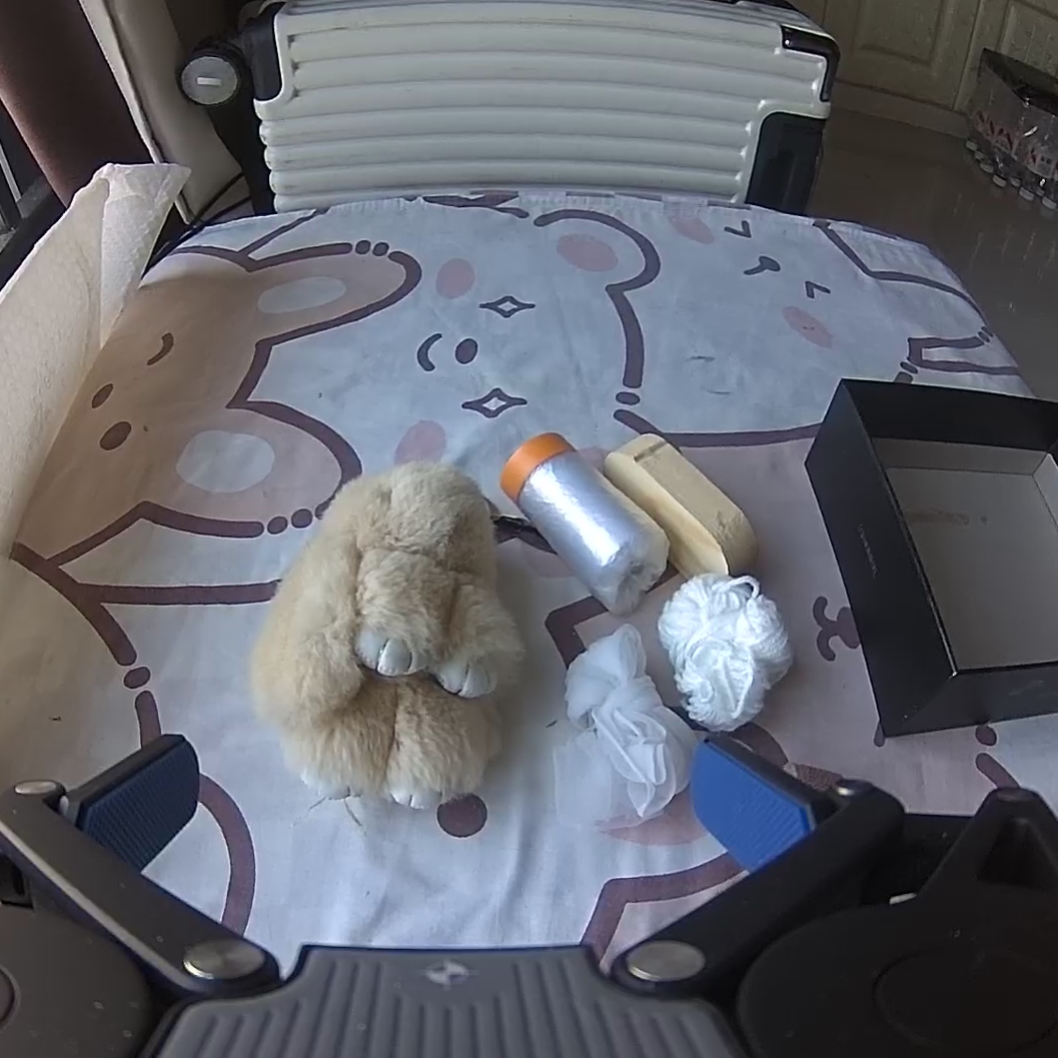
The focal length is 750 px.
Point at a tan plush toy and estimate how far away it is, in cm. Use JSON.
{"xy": [387, 644], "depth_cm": 28.4}
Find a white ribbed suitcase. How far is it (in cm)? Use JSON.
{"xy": [465, 74], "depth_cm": 50.0}
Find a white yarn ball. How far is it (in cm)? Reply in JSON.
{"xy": [727, 644], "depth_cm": 30.7}
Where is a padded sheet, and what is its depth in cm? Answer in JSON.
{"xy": [282, 359], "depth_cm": 49.3}
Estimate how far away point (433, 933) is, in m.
0.289
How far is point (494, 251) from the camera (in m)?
0.545
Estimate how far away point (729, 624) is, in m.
0.314
